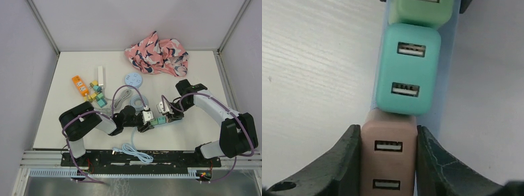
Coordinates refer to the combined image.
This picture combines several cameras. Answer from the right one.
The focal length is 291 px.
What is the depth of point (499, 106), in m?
0.223
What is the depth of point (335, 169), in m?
0.089
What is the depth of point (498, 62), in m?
0.216
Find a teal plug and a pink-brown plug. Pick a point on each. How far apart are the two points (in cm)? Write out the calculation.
Teal plug: pixel (407, 67), depth ≈ 12.9 cm
Pink-brown plug: pixel (389, 161), depth ≈ 12.6 cm
Gap across the image ≈ 4.2 cm
Depth gap = 12.9 - 12.6 = 0.3 cm
Total distance = √(gap across the image² + depth gap²) = √(4.2² + 0.3²) = 4.2 cm
